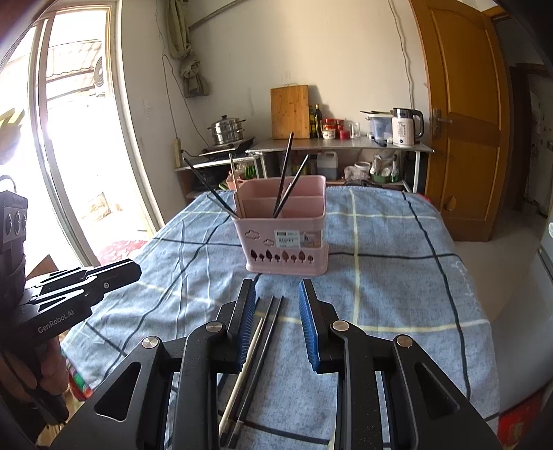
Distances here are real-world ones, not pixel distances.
Q: distance between the spot at pixel <206, 214> and the spot at pixel <123, 169>? Answer in a sentence.
A: The estimated distance from the spot at pixel <123, 169> to the spot at pixel <206, 214> is 1.221 m.
Q: Please report the distance between the lens and the spot at pixel <193, 224>. Answer in a sentence.
A: The camera sees the spot at pixel <193, 224> at a depth of 0.574 m.
Q: Depth of the spot at pixel <206, 214> from the viewer? Answer in a sentence.
A: In this image, the depth of the spot at pixel <206, 214> is roughly 0.627 m.
Q: From this vantage point, how far off is the spot at pixel <383, 118>? Answer in a sentence.
A: The z-distance from the camera to the spot at pixel <383, 118> is 1.127 m.
Q: Determine the distance from the spot at pixel <180, 153> to the spot at pixel <383, 118>. Answer in a sentence.
A: The distance separating the spot at pixel <180, 153> and the spot at pixel <383, 118> is roughly 1.526 m.
Q: Tell me the distance from the viewpoint to the spot at pixel <180, 153>. Answer in a sentence.
A: From where the picture was taken, the spot at pixel <180, 153> is about 1.504 m away.
